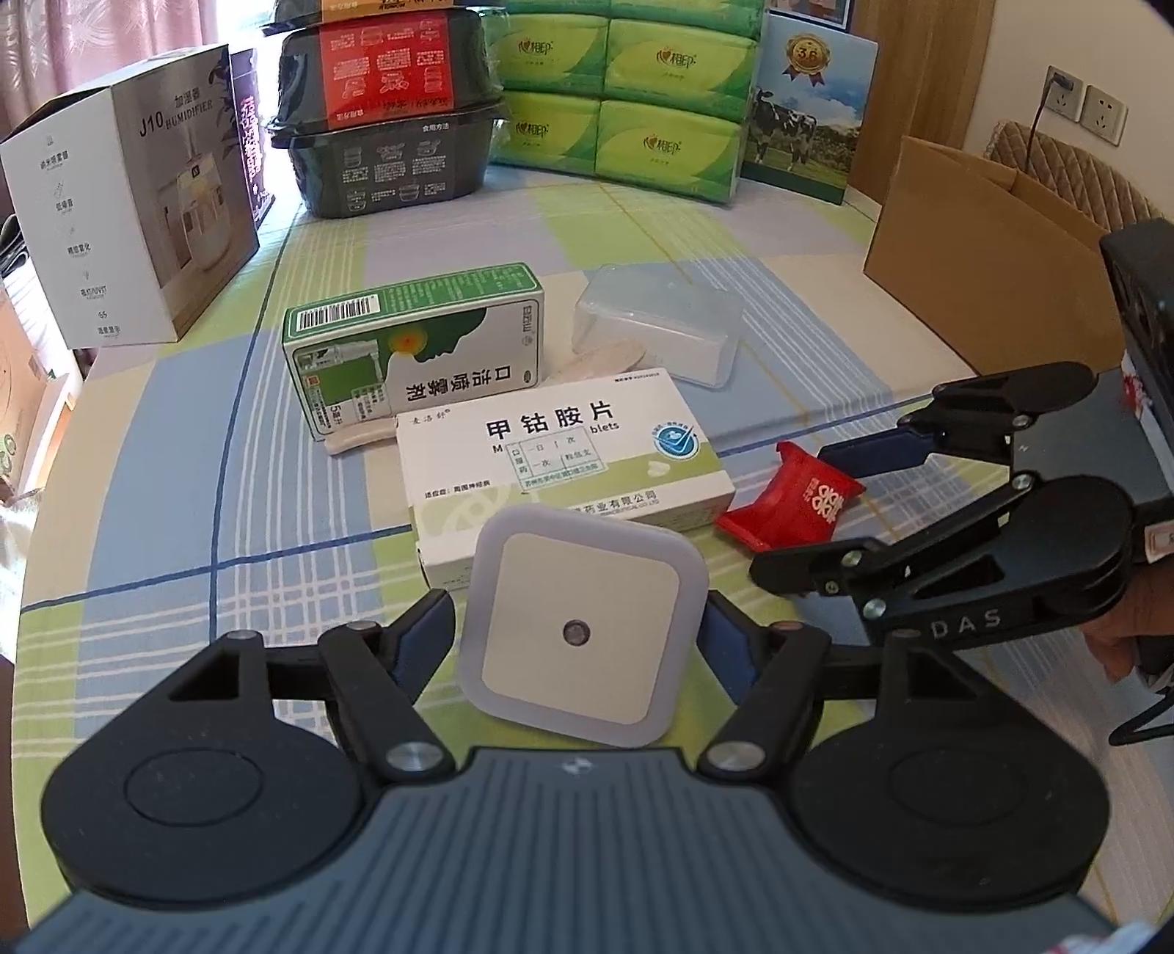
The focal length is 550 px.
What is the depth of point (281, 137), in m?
0.331
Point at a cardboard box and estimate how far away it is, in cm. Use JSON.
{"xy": [984, 253], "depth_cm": 27.6}
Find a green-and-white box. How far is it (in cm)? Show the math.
Position in the image: (621, 445)
Edge pixels: (410, 505), (709, 443)
Size in pixels = √((709 - 410)² + (505 - 443)²) = 305 px
Physical size ≈ 11.9 cm
Distance from the camera = focal length × physical size / size in pixels = 550 × 11.9 / 305 = 21.5 cm
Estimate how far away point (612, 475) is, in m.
0.204
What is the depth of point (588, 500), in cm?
19.6
